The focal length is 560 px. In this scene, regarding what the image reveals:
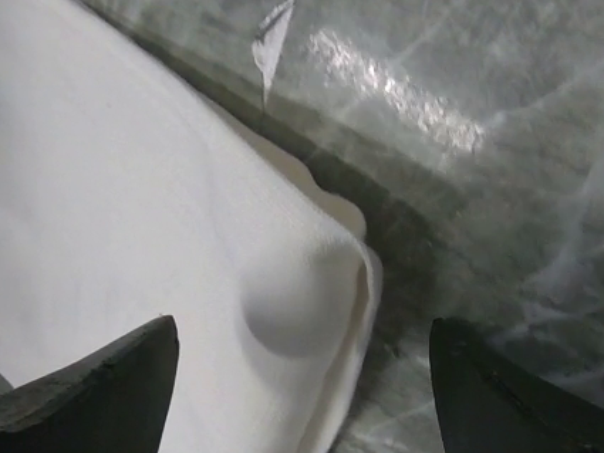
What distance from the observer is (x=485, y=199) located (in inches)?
5.07

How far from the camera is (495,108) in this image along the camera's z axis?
121mm

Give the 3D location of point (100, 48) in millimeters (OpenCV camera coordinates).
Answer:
(-70, -61, 200)

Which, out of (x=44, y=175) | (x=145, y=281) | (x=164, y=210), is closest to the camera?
(x=164, y=210)

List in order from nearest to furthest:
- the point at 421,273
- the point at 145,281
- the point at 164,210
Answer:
the point at 421,273 < the point at 164,210 < the point at 145,281

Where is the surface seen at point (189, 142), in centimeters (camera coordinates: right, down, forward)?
(-3.4, -2.5, 17.2)

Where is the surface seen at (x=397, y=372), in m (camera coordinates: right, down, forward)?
(0.028, 0.044, 0.163)

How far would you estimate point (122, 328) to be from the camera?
249 mm

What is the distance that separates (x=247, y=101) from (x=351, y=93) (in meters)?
0.037

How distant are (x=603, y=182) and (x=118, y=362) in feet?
0.340

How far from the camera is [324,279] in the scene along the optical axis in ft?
0.457

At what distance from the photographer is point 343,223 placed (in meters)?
0.130

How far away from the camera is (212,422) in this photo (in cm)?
20.8

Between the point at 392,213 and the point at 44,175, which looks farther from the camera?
the point at 44,175

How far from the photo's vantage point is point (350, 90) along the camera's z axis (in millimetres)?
143

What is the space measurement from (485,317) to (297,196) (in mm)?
56

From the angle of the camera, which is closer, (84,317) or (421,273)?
(421,273)

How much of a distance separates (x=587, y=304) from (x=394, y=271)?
0.163 ft

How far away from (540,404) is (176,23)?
0.486 ft

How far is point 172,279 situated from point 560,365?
0.449 feet

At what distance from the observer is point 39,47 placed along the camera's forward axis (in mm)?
226

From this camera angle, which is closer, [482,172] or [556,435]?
[556,435]

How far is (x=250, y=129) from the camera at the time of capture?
16.5cm
